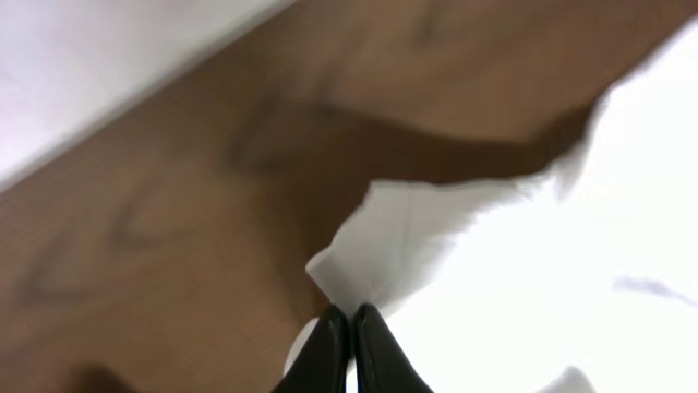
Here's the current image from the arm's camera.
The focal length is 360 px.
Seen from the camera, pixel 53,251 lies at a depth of 0.295 m.
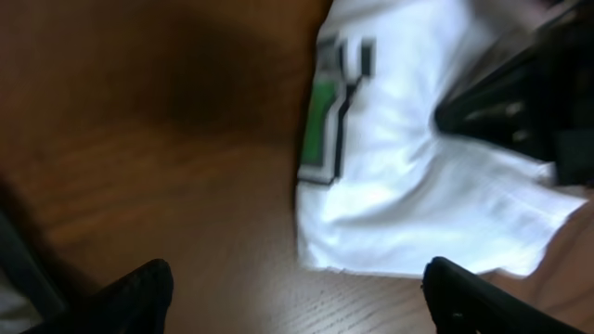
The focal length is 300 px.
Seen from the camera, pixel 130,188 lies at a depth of 0.225 m.
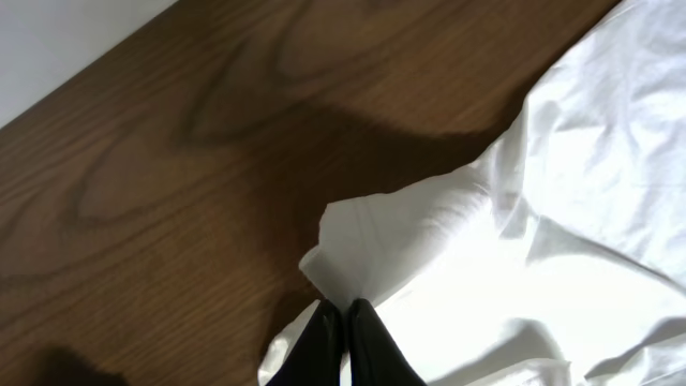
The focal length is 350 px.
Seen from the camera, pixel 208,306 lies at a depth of 0.271 m.
